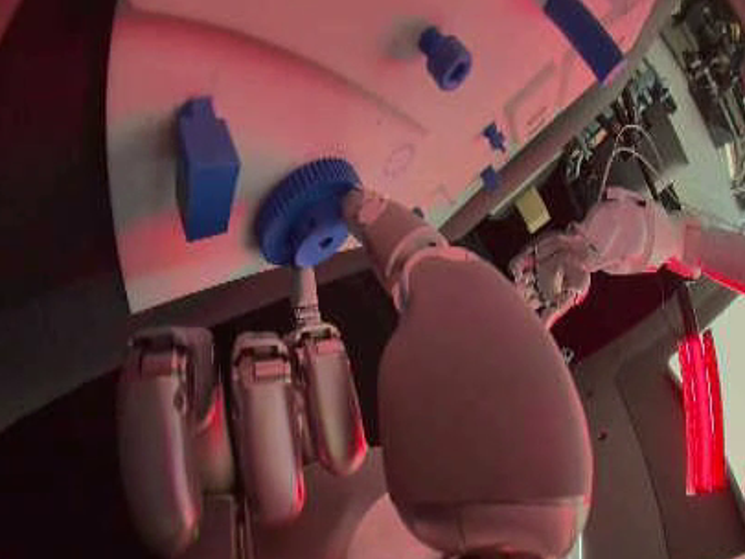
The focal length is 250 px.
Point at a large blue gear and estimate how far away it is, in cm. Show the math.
Position in the image: (302, 217)
Edges: (266, 258), (354, 170)
Span in pixels = √((354 - 266)² + (258 - 170)²) = 124 px
True span ≈ 5.4 cm
Depth = focal length · true span / span in pixels = 250 · 5.4 / 124 = 10.9 cm
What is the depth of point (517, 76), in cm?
12.5
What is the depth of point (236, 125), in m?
0.064
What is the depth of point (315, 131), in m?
0.088
